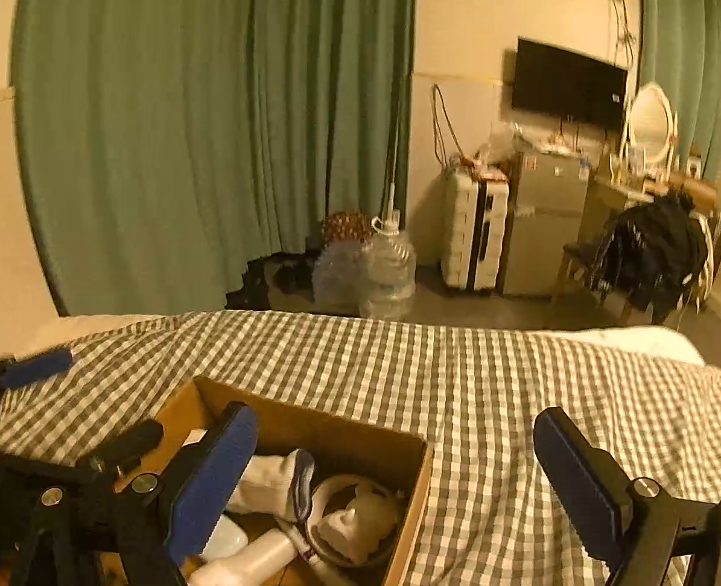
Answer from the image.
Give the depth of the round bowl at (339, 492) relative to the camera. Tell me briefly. Close to 29.0 cm.
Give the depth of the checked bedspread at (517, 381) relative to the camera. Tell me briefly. Close to 42.0 cm.
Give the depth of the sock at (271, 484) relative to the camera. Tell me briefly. Close to 25.6 cm.
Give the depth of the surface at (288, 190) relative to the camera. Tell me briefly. Close to 220.0 cm.
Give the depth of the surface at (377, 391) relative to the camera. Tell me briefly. Close to 43.1 cm.
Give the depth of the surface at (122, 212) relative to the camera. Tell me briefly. Close to 98.0 cm.
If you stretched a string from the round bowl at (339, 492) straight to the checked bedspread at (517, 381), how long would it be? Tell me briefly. ~25.8 cm
